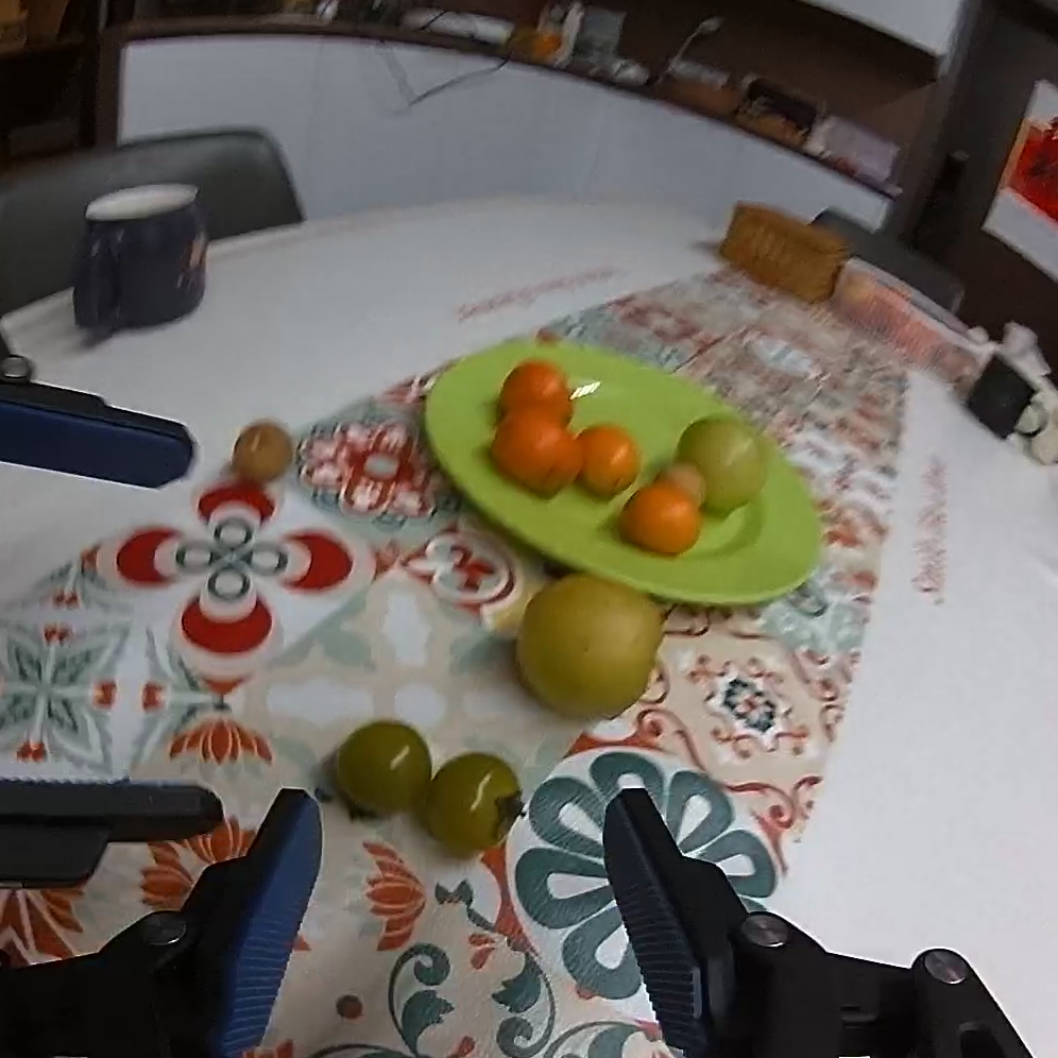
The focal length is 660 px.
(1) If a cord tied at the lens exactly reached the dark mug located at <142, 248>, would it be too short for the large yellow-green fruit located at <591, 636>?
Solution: No
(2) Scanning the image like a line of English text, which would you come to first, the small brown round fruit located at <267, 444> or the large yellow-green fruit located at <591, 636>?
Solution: The small brown round fruit
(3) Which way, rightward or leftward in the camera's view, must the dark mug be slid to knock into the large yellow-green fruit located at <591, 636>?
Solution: Rightward
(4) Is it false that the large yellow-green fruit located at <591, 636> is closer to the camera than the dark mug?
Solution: No
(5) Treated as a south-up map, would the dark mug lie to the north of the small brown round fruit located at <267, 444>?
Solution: No
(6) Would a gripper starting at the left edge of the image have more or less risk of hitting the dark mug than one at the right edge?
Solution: More
